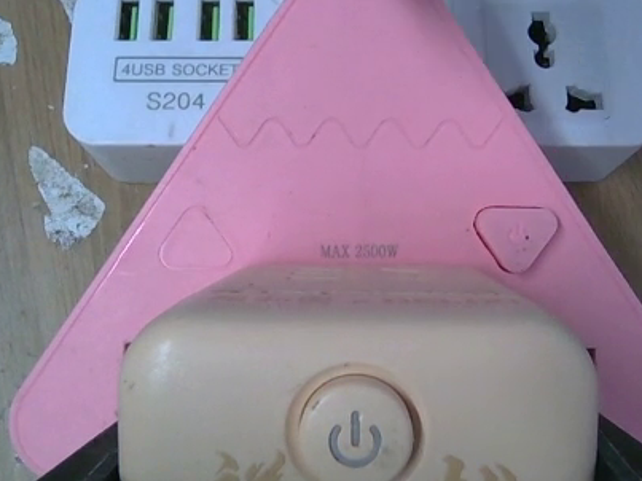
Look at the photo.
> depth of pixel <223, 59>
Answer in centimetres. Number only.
16.6
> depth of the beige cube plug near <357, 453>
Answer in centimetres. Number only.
7.0
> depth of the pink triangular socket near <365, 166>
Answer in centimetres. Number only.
12.8
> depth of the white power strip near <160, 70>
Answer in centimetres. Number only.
16.5
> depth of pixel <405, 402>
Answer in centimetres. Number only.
7.2
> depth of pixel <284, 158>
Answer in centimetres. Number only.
12.9
